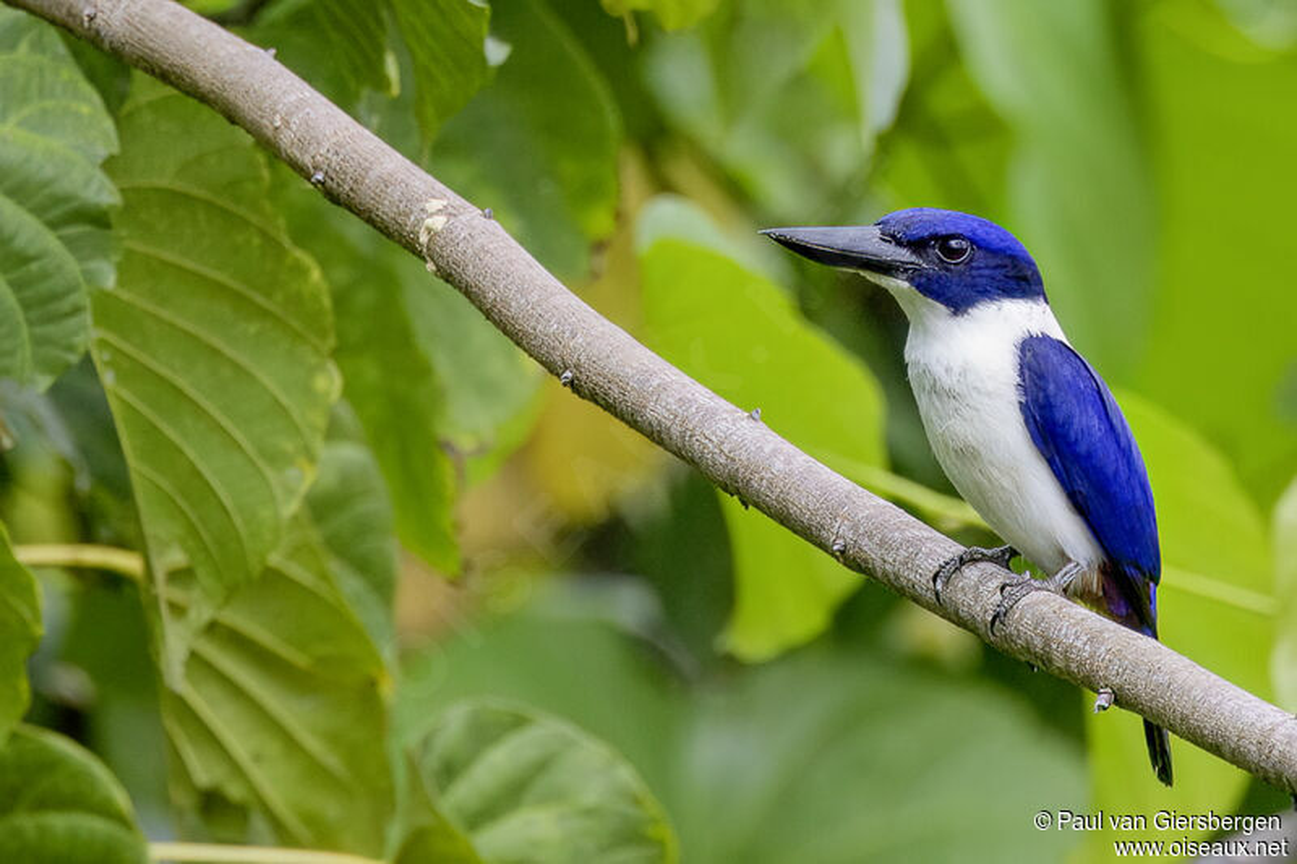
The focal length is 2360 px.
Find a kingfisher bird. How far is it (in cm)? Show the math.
Pixel: (1015, 412)
Edge pixels: (894, 213), (1171, 777)
Span in pixels = √((1171 - 894)² + (777 - 213)²) = 628 px
Real span ≈ 16.2 cm
Distance = focal length × real span / span in pixels = 2360 × 16.2 / 628 = 60.9 cm
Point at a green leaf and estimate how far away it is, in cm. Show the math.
Pixel: (209, 350)
Edge pixels: (175, 671), (185, 98)
Span in pixels = √((185 - 175)² + (671 - 98)²) = 573 px
Real span ≈ 14.7 cm
Distance = focal length × real span / span in pixels = 2360 × 14.7 / 573 = 60.5 cm
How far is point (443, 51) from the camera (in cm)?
57.6
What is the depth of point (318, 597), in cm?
65.2
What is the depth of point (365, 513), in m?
0.668
